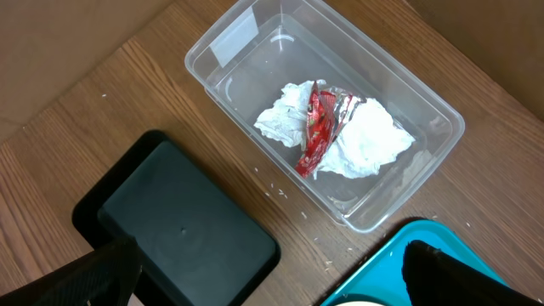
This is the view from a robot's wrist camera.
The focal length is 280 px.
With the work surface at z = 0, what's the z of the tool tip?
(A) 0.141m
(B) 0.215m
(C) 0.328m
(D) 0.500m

C

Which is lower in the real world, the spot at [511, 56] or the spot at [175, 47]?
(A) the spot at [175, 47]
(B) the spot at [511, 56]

A

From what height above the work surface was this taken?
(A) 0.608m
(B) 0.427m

B

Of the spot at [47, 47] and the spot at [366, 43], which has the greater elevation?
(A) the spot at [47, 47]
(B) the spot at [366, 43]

B

